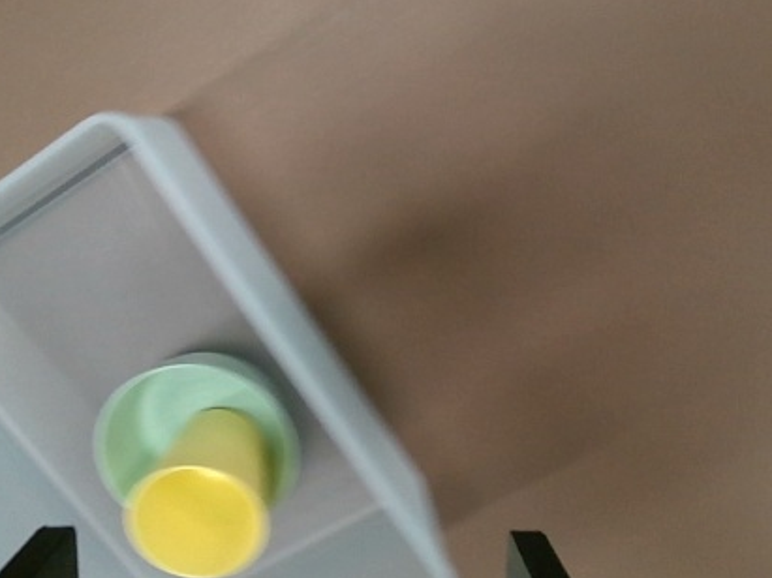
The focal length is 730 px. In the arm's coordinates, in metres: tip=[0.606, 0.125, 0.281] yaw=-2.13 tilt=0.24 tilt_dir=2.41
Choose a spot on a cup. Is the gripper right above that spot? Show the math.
Cup: pixel (196, 518)
Going straight down, the gripper lands at: (344, 214)
Offset right in the picture ~ -0.082 m
Offset up in the picture ~ -0.148 m
Picture right, in the arm's axes = (cos(yaw), sin(yaw)) = (cos(-2.13), sin(-2.13)) = (-0.531, -0.848)
Picture up, in the arm's axes = (-sin(yaw), cos(yaw)) = (0.848, -0.531)
Move = offset right * picture right + offset up * picture up = -0.082 * (-0.531, -0.848) + (-0.148) * (0.848, -0.531) = (-0.082, 0.148) m
Goal = tip + move = (0.606, 0.125) + (-0.082, 0.148) = (0.524, 0.273) m
Length of the move = sqrt((-0.082)**2 + 0.148**2) = 0.169 m
Lined up (within 0.02 m)? 0.169 >= 0.02, so no
